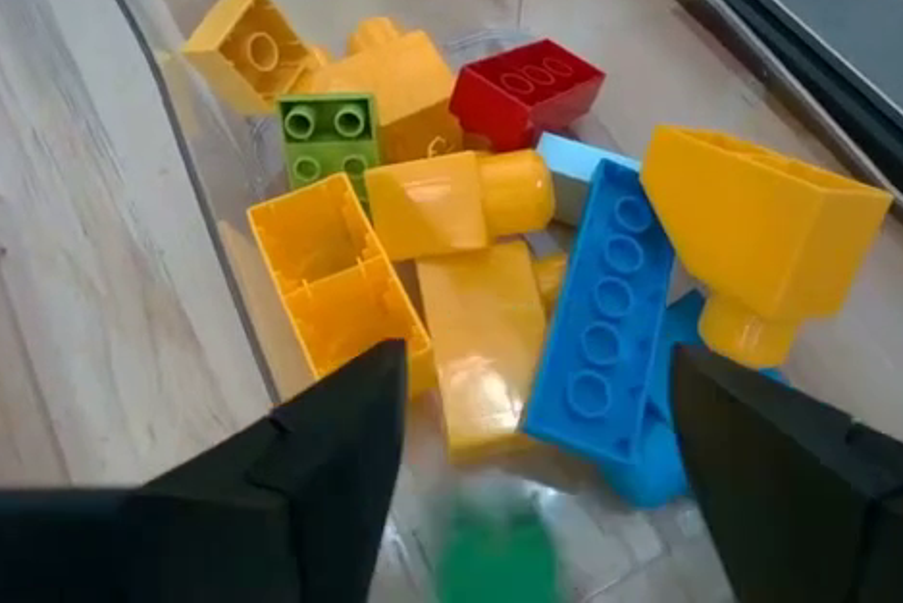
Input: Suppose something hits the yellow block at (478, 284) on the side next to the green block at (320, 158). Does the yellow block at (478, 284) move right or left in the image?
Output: right
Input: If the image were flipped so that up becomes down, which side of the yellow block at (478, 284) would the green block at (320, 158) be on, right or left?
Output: left
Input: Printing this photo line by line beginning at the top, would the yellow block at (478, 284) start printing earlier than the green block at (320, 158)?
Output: no
